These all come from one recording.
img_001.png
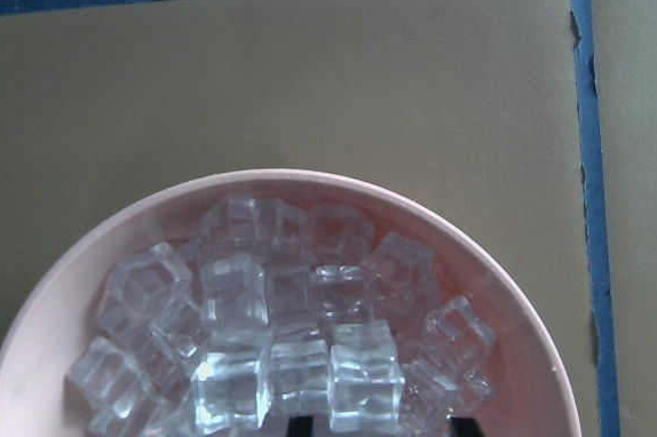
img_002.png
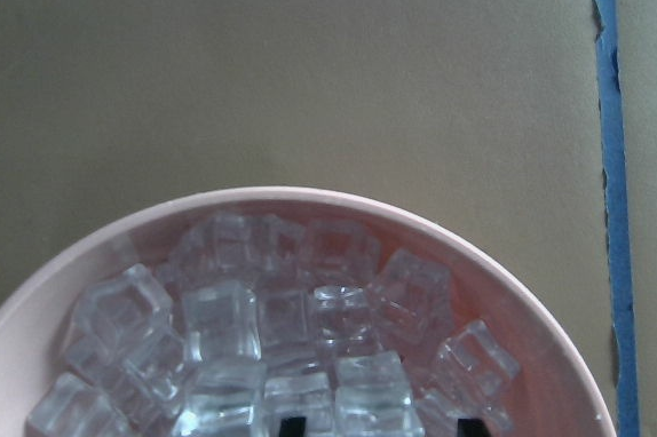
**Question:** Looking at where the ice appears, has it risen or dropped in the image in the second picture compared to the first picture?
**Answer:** Dropped

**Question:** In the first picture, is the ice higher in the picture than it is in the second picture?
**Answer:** Yes

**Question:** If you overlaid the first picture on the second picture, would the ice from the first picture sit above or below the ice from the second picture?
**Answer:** Above

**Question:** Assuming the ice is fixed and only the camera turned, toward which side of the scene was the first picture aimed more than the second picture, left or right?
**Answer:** Left

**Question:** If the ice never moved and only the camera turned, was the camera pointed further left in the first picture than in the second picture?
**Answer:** Yes

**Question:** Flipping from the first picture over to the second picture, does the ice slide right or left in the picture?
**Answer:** Left

